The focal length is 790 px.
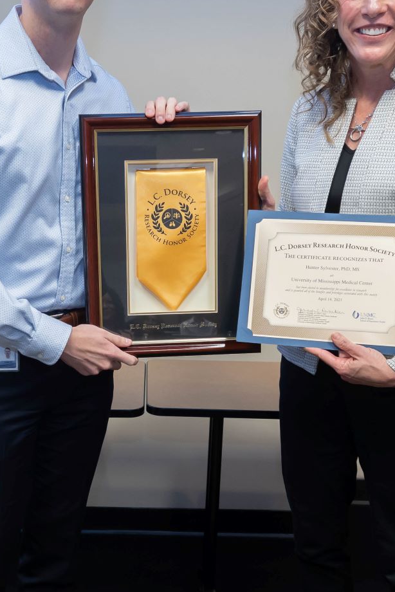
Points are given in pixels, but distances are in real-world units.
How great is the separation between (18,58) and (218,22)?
122 cm

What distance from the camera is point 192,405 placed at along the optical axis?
7.25 feet

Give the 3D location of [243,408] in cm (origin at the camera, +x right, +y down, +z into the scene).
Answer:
(13, 32, 222)

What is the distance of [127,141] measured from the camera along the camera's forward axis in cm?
153

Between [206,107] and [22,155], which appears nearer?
[22,155]

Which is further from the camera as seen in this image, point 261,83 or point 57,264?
point 261,83

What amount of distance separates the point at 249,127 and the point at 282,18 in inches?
45.2

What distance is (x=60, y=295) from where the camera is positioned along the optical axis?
156 cm

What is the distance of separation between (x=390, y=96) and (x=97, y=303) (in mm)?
687

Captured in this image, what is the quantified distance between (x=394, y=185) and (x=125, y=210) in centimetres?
51

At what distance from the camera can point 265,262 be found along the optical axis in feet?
5.04

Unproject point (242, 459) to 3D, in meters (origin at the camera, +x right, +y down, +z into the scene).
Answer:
(0.17, 0.62, 2.93)

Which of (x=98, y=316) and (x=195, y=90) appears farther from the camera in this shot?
(x=195, y=90)

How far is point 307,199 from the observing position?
5.26ft

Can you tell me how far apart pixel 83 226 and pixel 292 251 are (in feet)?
1.33

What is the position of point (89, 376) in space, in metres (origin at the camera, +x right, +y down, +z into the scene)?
(-0.22, 0.17, 1.63)

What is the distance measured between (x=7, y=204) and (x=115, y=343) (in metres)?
0.33

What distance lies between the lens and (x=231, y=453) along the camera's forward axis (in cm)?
292

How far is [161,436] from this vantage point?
9.56 feet

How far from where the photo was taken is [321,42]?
1638mm

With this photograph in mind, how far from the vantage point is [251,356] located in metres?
2.85
